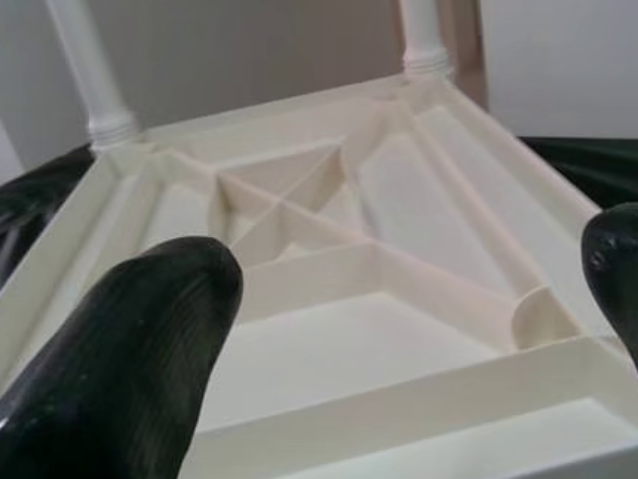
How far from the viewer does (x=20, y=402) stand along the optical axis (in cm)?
6.3

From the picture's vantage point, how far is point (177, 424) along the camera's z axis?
0.080 meters

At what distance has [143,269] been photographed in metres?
0.082

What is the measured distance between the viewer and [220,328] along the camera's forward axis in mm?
93

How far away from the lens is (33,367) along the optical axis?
0.069 metres

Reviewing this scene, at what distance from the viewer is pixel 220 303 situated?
0.093 meters

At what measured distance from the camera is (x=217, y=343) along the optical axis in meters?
0.093

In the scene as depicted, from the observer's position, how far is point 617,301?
8.9 cm

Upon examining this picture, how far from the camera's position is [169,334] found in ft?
0.250
